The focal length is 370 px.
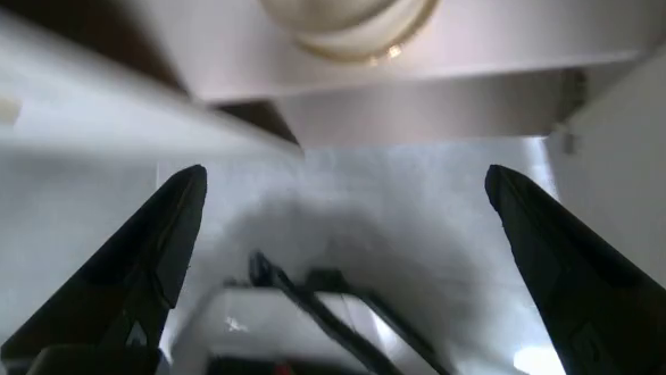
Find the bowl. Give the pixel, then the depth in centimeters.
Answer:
(351, 8), 30.2 centimeters

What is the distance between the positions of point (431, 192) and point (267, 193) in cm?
32.3

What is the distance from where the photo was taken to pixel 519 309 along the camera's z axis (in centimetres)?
64.6

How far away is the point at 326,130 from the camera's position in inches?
23.38

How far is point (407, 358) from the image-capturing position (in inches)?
19.08

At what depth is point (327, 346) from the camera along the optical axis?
0.512m

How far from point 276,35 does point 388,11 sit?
104 mm

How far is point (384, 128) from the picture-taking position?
0.565 metres

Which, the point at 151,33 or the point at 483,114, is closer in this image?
the point at 151,33

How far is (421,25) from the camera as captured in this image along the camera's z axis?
290 millimetres

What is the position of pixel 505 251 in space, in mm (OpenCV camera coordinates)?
(294, 110, 645)

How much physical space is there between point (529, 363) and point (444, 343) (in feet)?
0.458

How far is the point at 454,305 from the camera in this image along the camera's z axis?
2.225ft

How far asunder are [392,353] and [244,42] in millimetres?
414

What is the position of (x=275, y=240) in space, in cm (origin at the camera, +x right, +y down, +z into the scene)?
(-12.0, 11.0, 77.2)

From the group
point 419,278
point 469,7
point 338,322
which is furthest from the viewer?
point 419,278

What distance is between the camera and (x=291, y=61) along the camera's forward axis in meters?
0.332
